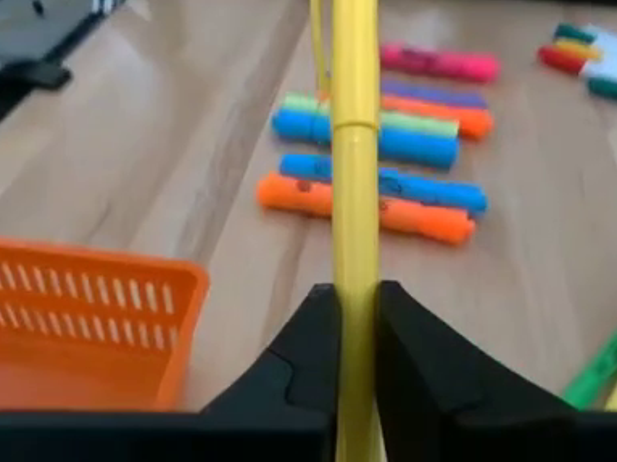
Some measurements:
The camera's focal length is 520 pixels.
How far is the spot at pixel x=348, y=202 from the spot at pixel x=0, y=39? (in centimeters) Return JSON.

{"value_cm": 246.4}

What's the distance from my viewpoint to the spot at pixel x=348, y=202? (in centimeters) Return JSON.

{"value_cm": 10.4}

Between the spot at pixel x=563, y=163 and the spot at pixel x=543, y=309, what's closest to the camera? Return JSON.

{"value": "spot at pixel x=543, y=309"}

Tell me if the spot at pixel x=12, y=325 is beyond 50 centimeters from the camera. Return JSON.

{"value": false}

